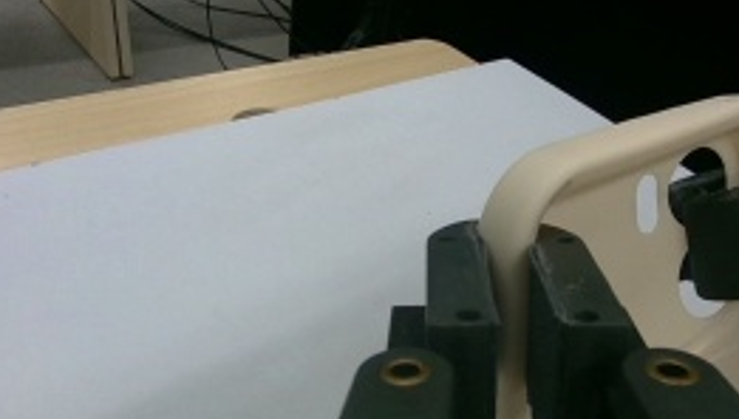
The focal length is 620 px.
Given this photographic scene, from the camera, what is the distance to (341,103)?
1.523 feet

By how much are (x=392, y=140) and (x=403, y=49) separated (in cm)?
20.1

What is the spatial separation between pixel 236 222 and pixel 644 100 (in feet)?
2.89

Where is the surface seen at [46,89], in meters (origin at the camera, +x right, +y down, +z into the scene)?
(-0.799, -0.300, 1.665)

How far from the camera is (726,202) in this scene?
0.12 m

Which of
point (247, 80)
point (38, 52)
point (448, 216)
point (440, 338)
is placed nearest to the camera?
point (440, 338)

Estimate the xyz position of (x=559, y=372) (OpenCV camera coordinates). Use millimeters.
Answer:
(23, 20, 72)

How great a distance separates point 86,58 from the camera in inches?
71.23

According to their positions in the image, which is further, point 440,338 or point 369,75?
point 369,75

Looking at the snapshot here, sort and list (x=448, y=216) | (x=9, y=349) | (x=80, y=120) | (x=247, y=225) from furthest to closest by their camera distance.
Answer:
1. (x=80, y=120)
2. (x=448, y=216)
3. (x=247, y=225)
4. (x=9, y=349)

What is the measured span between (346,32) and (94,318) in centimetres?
135.1

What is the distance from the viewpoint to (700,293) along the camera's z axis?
0.12 meters

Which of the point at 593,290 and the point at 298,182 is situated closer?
the point at 593,290

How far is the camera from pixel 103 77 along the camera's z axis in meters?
1.75

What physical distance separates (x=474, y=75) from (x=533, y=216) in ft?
1.51

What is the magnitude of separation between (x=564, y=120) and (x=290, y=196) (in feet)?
0.82

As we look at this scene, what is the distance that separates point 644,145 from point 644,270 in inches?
1.28

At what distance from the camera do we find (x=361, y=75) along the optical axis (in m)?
0.55

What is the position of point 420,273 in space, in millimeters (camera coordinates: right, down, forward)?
(29, 35, 336)

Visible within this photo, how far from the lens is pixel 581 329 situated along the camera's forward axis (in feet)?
0.23

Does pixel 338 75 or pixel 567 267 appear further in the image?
pixel 338 75

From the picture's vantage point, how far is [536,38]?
1.17 m

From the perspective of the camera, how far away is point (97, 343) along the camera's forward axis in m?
0.28
